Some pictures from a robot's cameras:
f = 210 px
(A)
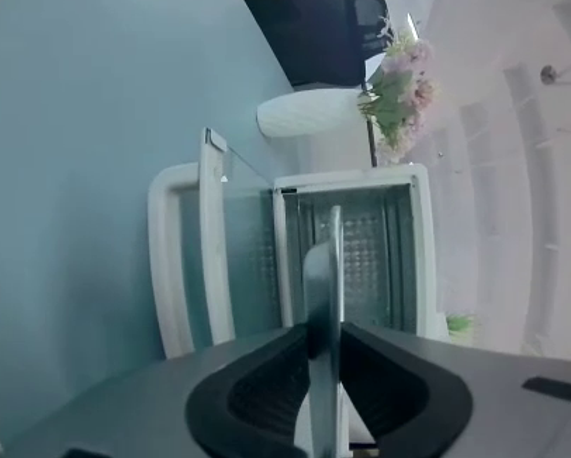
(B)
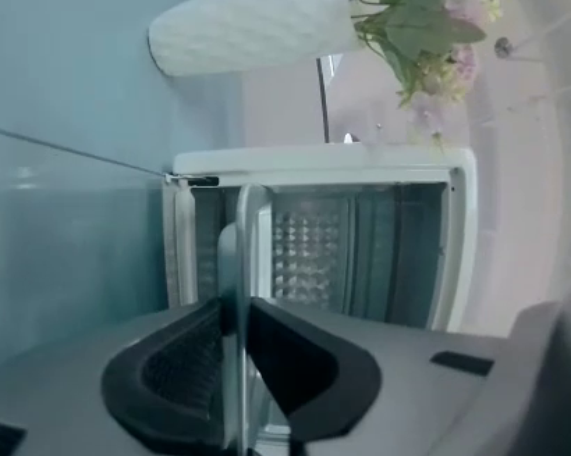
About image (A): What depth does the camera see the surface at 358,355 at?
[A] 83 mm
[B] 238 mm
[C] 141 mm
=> A
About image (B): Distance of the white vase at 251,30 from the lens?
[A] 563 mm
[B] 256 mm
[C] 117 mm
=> C
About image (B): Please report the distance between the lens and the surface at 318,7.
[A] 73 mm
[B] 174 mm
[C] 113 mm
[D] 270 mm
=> C
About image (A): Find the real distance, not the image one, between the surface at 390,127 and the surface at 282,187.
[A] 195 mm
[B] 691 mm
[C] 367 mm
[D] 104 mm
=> A
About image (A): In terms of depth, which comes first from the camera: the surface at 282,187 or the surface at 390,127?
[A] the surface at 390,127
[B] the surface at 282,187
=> A
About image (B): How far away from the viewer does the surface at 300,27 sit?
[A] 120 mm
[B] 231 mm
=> A
